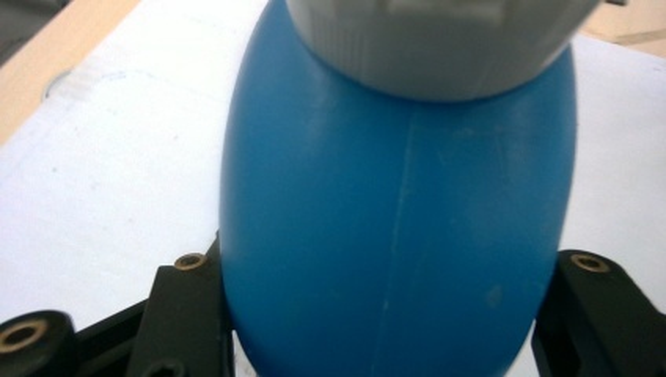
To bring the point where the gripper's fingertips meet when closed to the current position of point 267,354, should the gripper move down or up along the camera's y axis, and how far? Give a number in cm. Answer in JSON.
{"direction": "down", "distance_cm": 2.6}

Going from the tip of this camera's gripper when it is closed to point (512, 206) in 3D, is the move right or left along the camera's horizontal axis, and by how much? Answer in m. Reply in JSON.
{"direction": "right", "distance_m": 0.020}

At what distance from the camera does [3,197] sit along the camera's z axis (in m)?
0.244

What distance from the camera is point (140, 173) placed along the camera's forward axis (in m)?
0.252

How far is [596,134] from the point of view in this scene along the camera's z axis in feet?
0.871

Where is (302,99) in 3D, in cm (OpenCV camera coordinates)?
(-0.5, -1.5, 5.7)

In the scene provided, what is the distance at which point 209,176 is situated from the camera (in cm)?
25.1

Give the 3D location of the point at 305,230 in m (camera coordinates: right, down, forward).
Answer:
(-0.005, 0.007, 0.059)

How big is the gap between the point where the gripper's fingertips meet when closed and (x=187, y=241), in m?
0.163

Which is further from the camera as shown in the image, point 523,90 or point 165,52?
point 165,52

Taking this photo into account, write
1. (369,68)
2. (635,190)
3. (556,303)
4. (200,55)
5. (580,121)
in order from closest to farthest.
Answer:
(369,68)
(556,303)
(635,190)
(580,121)
(200,55)

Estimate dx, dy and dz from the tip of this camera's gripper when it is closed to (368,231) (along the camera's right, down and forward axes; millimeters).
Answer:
(-4, 0, -57)

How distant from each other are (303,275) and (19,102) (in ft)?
1.132

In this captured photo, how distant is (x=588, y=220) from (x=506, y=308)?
0.229 metres

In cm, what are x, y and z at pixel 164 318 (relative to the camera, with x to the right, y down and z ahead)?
(-3.1, 2.4, 6.3)

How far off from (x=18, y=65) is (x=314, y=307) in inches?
15.01

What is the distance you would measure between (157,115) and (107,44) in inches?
3.84

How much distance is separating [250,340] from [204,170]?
0.204m

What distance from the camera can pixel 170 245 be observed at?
0.755ft

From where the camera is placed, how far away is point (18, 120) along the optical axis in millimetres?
272

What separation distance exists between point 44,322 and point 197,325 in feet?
0.091

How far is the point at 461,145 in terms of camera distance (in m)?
0.054

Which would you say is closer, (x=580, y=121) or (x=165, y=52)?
(x=580, y=121)

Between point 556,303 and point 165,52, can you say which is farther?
point 165,52

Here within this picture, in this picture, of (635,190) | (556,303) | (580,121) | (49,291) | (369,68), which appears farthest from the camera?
(580,121)

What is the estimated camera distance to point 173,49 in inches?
11.79

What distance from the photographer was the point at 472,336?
6.2 cm
